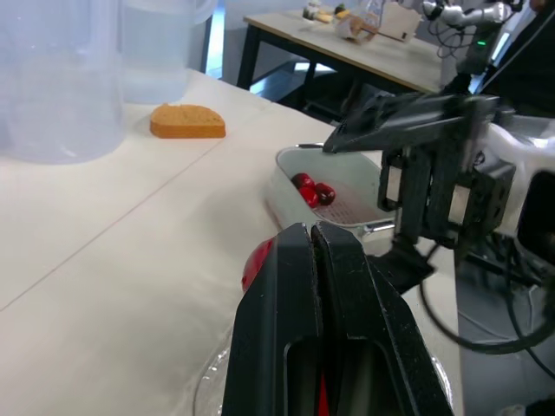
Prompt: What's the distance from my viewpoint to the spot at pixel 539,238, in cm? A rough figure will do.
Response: 15

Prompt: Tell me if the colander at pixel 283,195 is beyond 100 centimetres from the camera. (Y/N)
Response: N

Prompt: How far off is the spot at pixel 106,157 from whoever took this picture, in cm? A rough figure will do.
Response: 45

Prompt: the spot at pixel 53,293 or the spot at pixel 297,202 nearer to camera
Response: spot at pixel 53,293

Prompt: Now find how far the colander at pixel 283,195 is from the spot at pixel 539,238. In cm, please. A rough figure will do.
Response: 27

